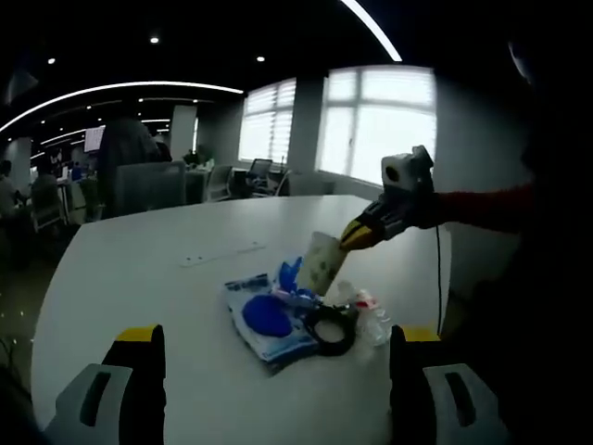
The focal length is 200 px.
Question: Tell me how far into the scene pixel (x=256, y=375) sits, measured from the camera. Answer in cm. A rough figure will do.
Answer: About 23 centimetres

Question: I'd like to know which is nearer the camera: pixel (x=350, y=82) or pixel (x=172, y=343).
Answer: Pixel (x=172, y=343)

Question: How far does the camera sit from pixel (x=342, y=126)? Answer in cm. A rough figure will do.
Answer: About 251 centimetres

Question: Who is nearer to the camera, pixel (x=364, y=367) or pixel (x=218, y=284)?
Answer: Pixel (x=364, y=367)

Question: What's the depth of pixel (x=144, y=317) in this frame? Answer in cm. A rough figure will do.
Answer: About 28 centimetres

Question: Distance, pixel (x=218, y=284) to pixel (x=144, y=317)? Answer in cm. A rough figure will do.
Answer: About 19 centimetres

